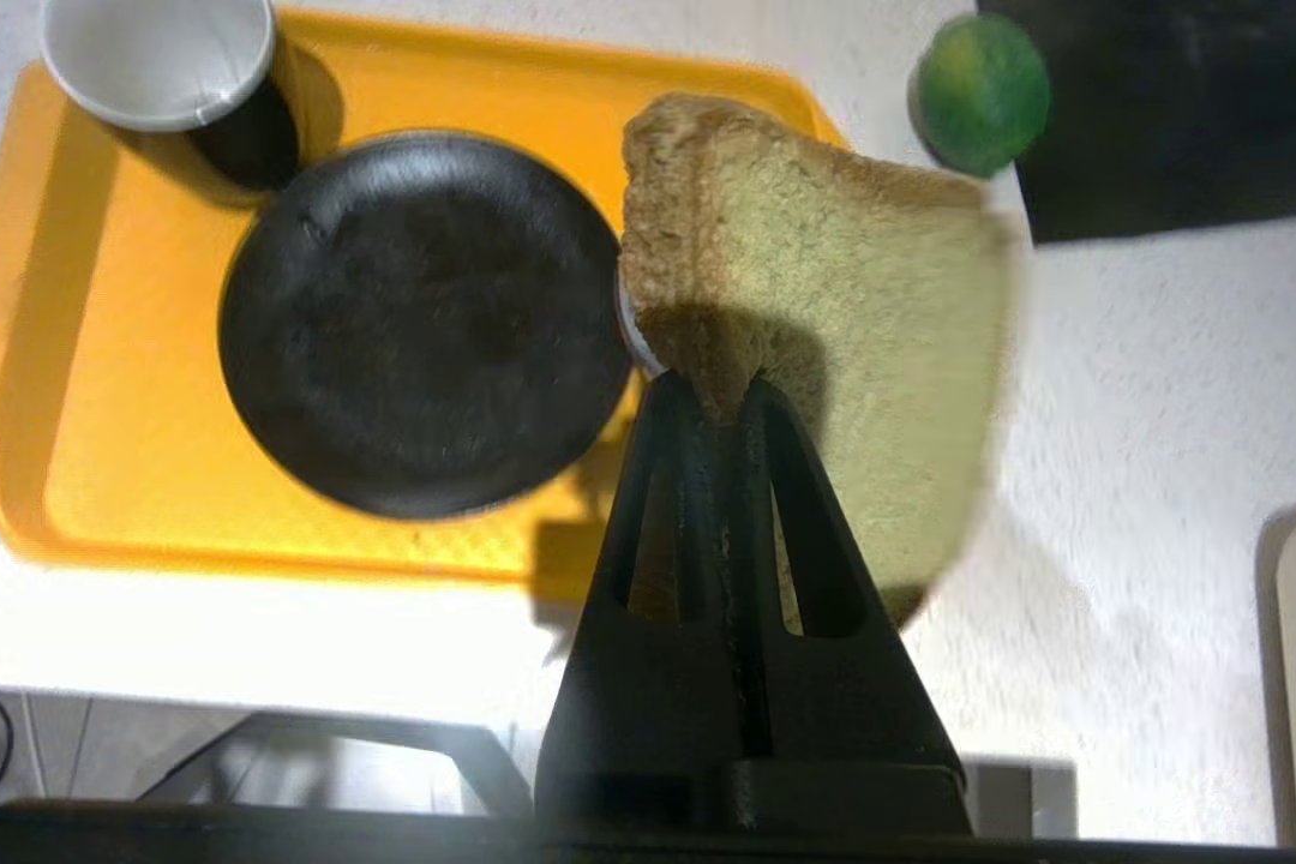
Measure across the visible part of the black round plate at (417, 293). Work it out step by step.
True size ≈ 19.2 cm
Endpoints: (401, 135), (441, 516)
Size in the image = √((441 − 401)² + (516 − 135)²) = 383 px
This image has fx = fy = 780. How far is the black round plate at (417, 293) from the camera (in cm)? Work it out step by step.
Distance from the camera = focal length × true size ÷ size in the image = 780 × 19.2 ÷ 383 = 39.1 cm
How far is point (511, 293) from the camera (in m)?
0.39
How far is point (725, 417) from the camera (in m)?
0.12
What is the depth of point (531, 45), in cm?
41.5
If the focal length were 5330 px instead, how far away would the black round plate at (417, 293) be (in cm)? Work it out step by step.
Distance from the camera = focal length × true size ÷ size in the image = 5330 × 19.2 ÷ 383 = 267.2 cm
